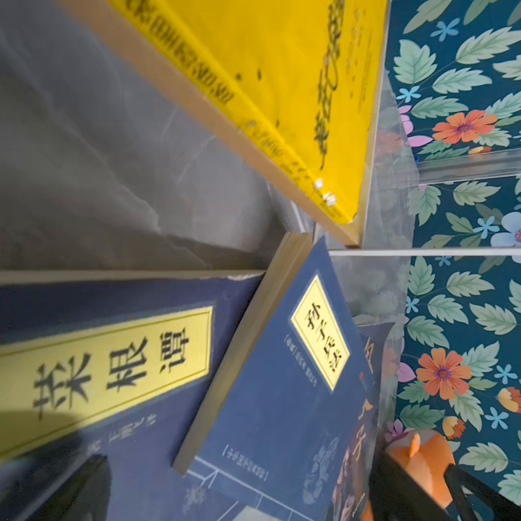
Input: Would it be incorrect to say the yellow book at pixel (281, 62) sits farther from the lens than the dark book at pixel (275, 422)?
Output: yes
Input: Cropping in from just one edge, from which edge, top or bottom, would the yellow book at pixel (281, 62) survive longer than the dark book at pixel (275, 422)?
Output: bottom
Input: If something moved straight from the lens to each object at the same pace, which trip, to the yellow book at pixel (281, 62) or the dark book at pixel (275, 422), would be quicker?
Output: the yellow book
